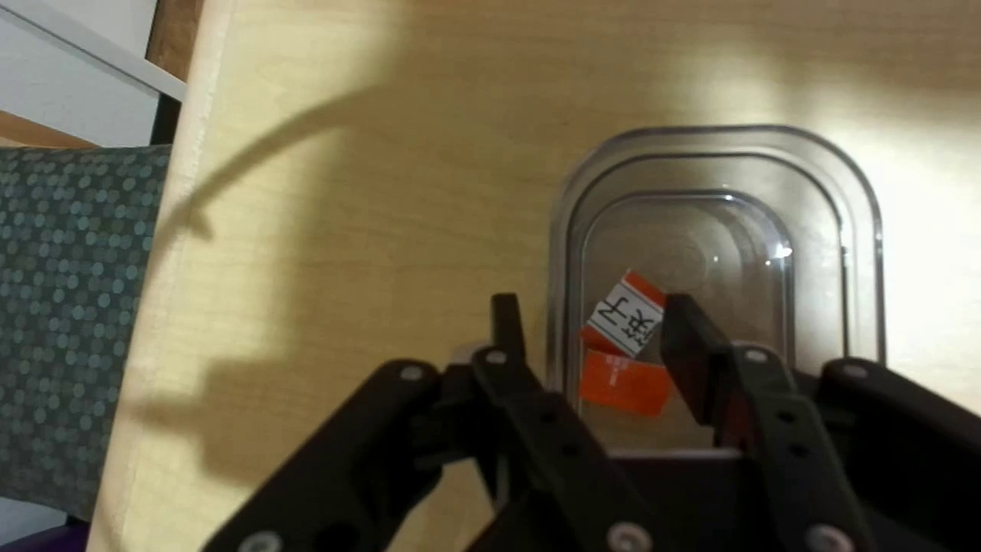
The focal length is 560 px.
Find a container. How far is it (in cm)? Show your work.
Position in the image: (730, 209)
Edges: (549, 292), (882, 282)
Apparent span = √((882 - 549)² + (292 - 282)²) = 333 px
Actual span ≈ 10.9 cm
Distance = focal length × actual span / apparent span = 560 × 10.9 / 333 = 18.3 cm
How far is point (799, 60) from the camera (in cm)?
19.5
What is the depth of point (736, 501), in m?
0.086
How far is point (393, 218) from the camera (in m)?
0.217
